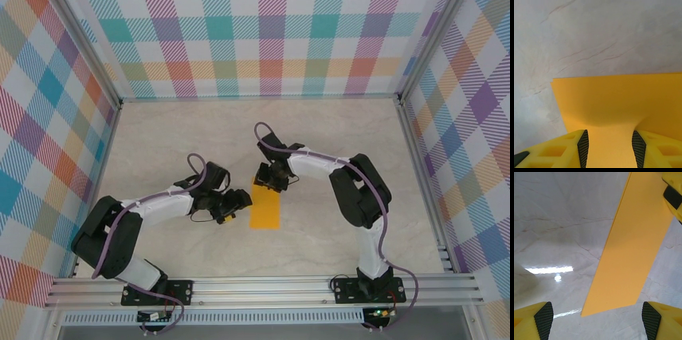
<question>left or right of the jaws: the paper located at (632, 101)
[A] left
[B] right</question>
<answer>B</answer>
